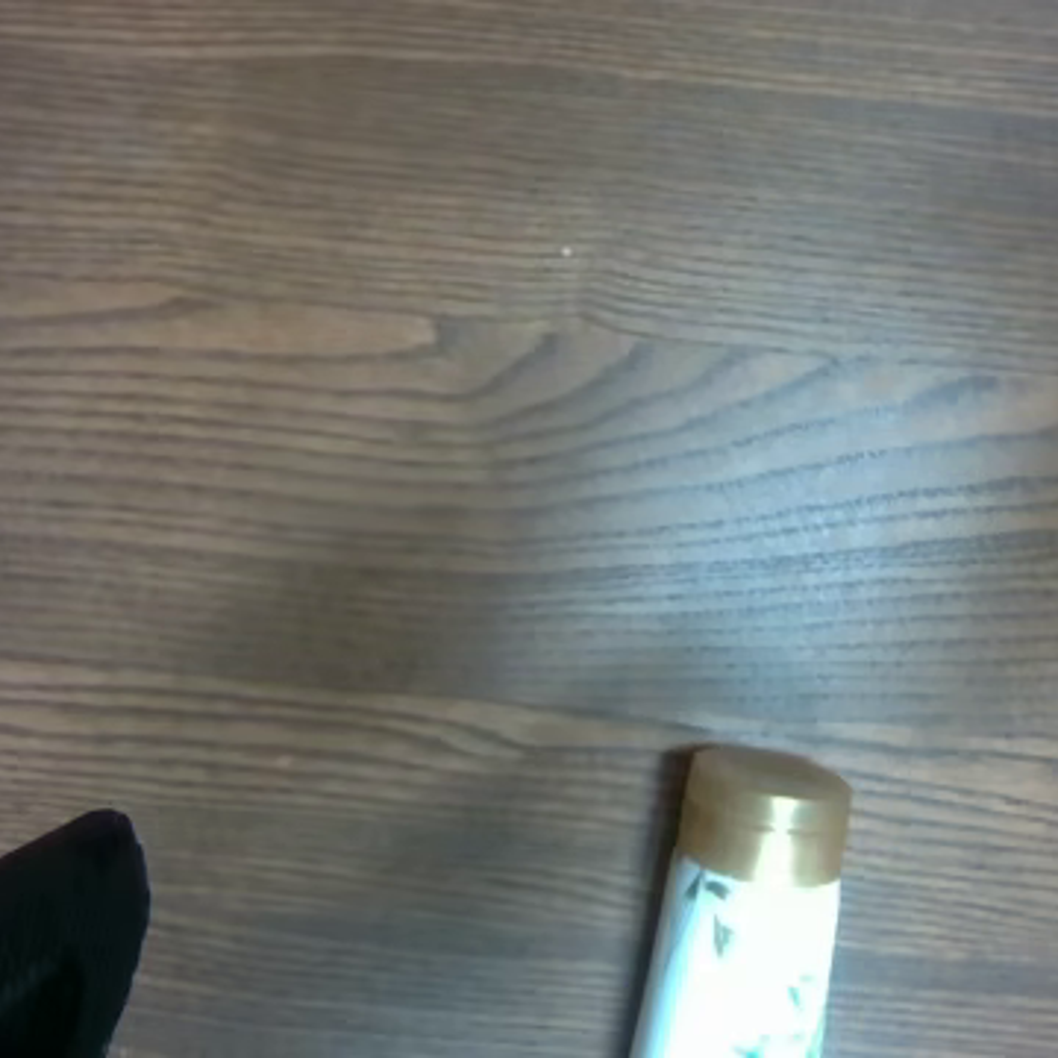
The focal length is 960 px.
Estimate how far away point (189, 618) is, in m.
0.303
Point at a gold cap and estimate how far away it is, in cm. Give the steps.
Pixel: (762, 803)
Endpoints: (683, 804), (845, 829)
Size in pixels = √((845 - 683)² + (829 - 804)²) = 164 px
True size ≈ 4.6 cm
Distance = focal length · true size / size in pixels = 960 · 4.6 / 164 = 26.9 cm
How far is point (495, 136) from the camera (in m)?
0.316
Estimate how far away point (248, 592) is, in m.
0.304
